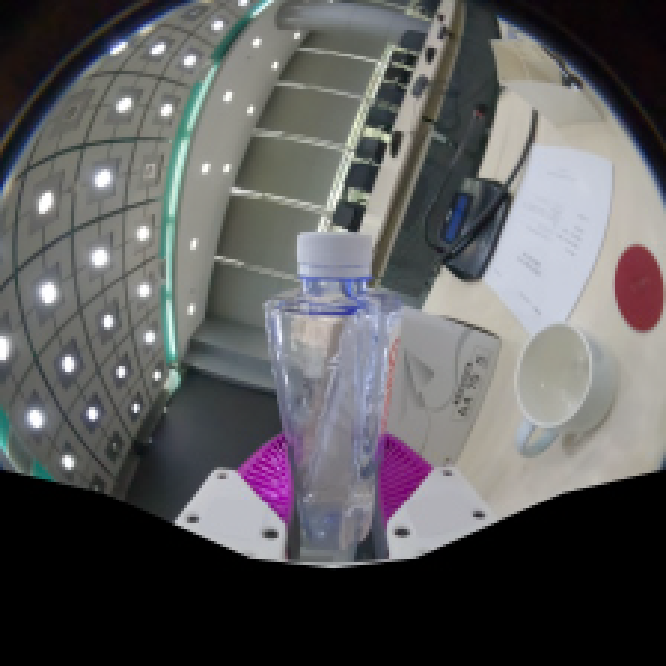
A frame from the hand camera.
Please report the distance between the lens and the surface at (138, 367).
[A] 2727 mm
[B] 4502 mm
[A] 2727 mm
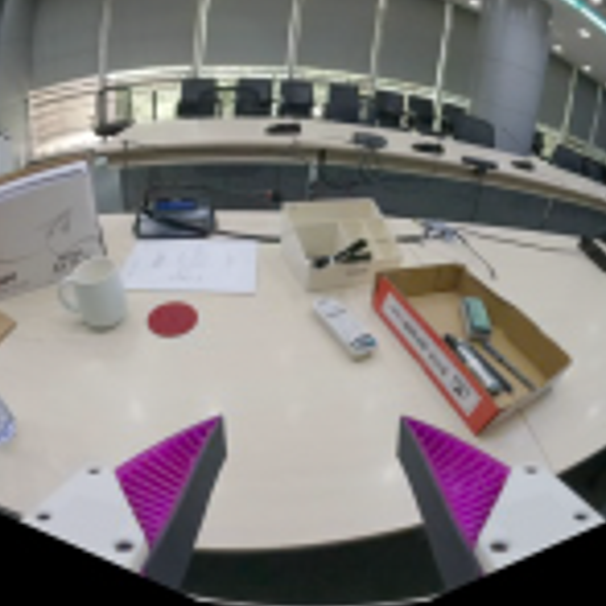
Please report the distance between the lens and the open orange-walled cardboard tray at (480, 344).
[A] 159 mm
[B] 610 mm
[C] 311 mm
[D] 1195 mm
[B] 610 mm
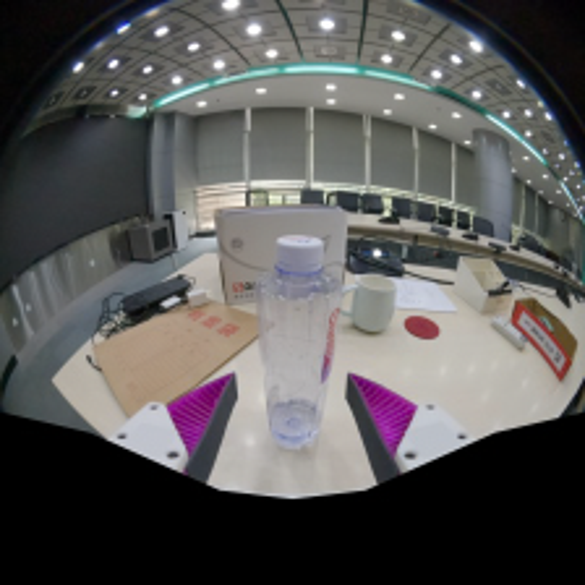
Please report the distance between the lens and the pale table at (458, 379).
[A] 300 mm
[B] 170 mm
[A] 300 mm
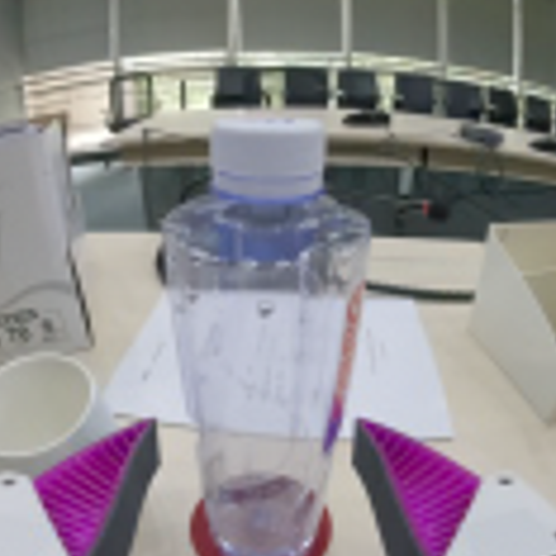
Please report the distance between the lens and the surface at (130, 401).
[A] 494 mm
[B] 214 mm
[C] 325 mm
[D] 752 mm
[C] 325 mm
